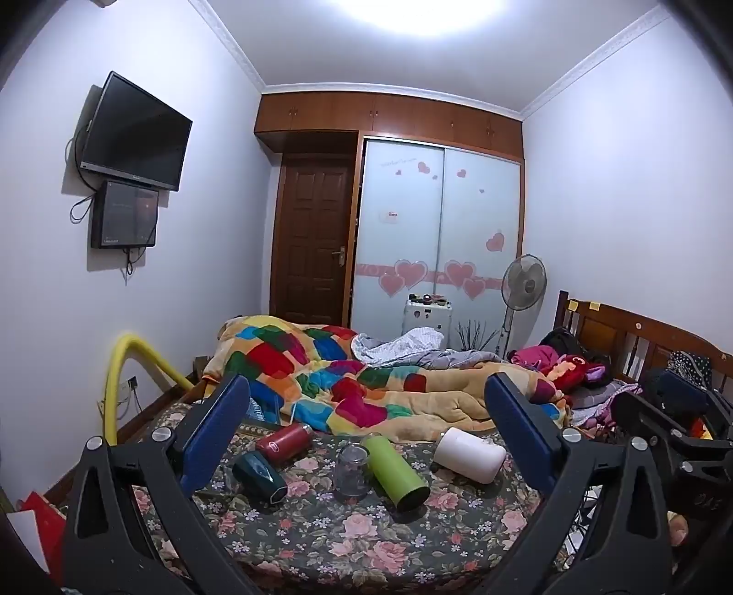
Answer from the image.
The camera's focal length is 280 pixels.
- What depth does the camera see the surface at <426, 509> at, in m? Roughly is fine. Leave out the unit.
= 0.38
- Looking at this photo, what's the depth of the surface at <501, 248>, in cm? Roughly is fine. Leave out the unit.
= 233
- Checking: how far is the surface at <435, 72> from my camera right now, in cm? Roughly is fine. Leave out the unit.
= 174
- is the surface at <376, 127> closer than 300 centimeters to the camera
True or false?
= true
